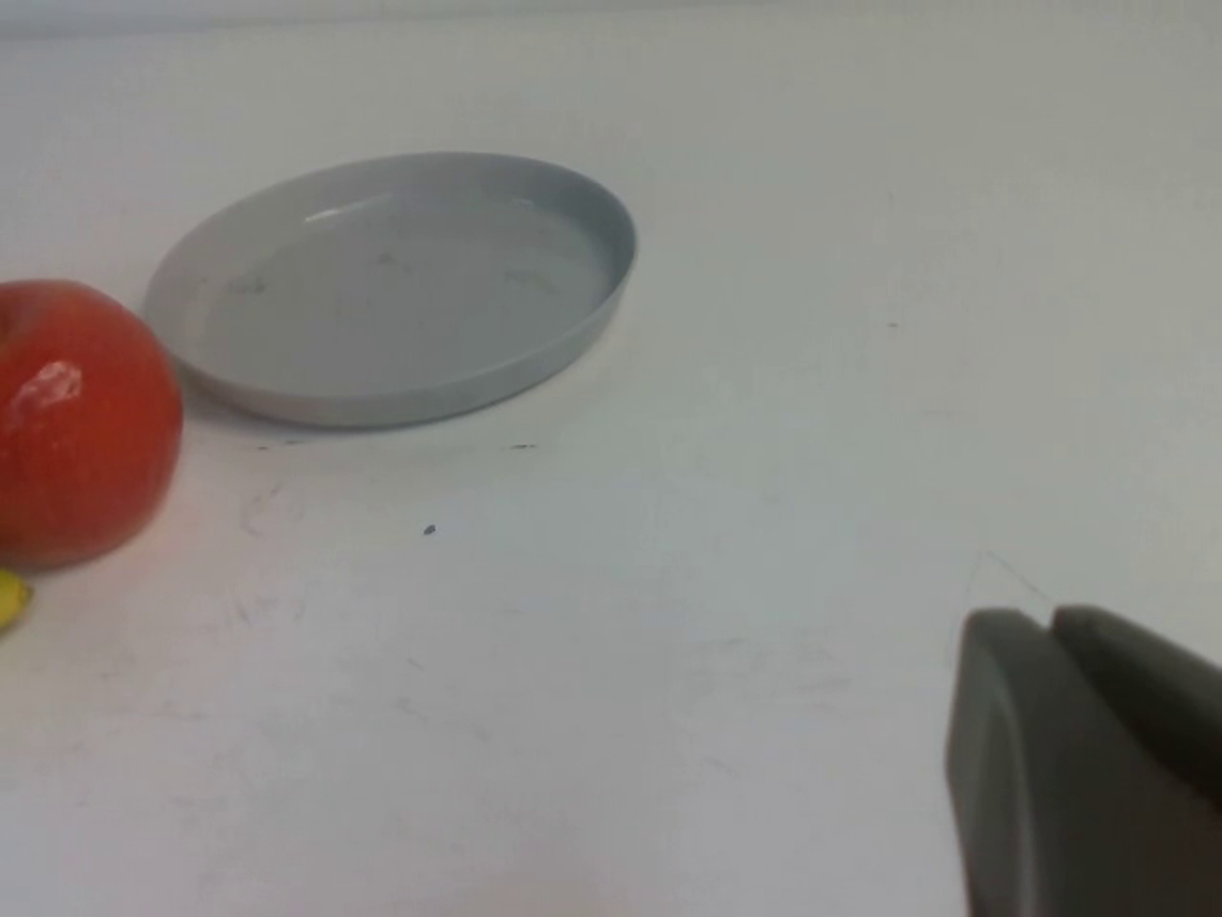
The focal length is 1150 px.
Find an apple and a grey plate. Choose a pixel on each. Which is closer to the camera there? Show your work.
Apple: at (90, 400), depth ≈ 31.5 cm
Grey plate: at (405, 287), depth ≈ 45.2 cm
Compare the depths: 31.5 < 45.2
Closer to the camera: apple
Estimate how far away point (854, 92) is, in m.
0.592
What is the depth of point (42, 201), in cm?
54.7
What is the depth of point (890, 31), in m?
0.661
